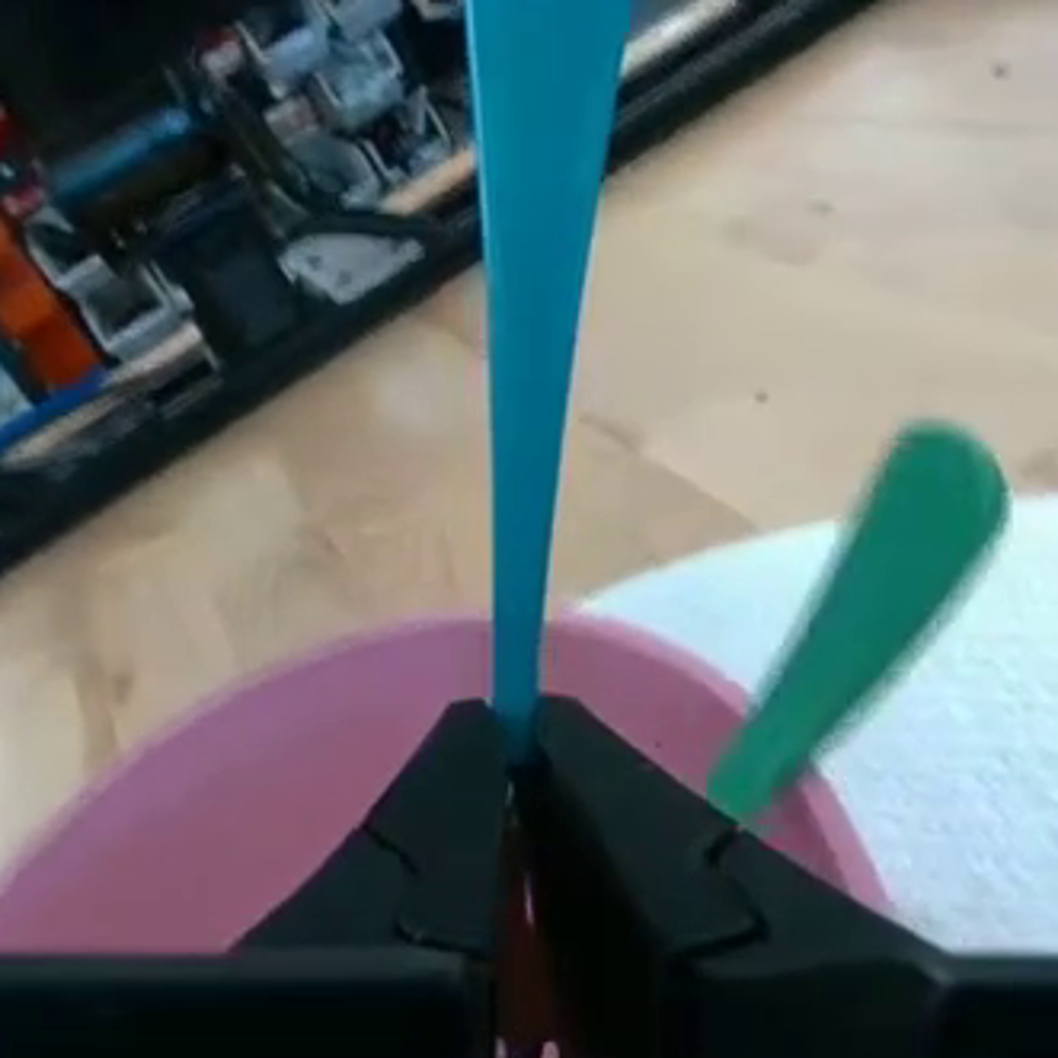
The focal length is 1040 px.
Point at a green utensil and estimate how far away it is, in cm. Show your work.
Position in the image: (928, 522)
Edges: (814, 605), (909, 658)
Span in the image = √((909 − 814)² + (658 − 605)²) = 109 px
Physical span ≈ 1.1 cm
Depth = focal length × physical span / span in the image = 1040 × 1.1 / 109 = 10.5 cm
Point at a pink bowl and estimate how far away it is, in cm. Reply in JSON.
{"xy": [190, 842], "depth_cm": 18.7}
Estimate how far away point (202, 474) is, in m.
0.466
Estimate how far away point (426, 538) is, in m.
0.340
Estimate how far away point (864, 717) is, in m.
0.208
